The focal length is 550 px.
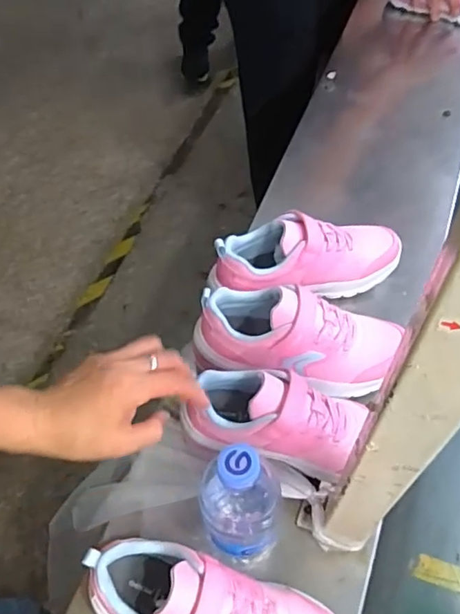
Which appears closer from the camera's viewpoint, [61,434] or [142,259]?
[61,434]

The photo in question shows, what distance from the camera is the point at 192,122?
2.196 metres

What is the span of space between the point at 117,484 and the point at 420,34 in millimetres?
1065

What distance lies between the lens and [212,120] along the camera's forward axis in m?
2.164

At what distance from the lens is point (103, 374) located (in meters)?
0.437

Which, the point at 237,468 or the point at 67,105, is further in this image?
the point at 67,105

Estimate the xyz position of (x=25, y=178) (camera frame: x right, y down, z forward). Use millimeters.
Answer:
(-736, -460, 2077)

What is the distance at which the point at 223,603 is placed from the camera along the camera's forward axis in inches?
17.12

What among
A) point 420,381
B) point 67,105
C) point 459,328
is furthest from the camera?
point 67,105

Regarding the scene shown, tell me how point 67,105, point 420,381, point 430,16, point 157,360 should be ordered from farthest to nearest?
point 67,105 > point 430,16 > point 157,360 > point 420,381

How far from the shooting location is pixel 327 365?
60.2cm

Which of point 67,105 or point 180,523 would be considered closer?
point 180,523

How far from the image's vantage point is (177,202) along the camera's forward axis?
75.20 inches

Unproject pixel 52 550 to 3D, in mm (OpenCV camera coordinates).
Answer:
(-229, 316, 700)

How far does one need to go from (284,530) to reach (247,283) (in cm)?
28.3

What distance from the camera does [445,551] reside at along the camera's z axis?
0.563 m

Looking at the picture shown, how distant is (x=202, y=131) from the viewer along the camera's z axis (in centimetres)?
212.9

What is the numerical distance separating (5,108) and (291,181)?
75.46 inches

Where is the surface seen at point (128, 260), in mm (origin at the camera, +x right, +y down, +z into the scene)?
(-322, -144, 1785)

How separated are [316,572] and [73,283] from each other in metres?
1.386

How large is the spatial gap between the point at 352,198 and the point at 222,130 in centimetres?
132.5

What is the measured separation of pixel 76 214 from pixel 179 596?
1.699 meters

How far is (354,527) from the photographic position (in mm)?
484
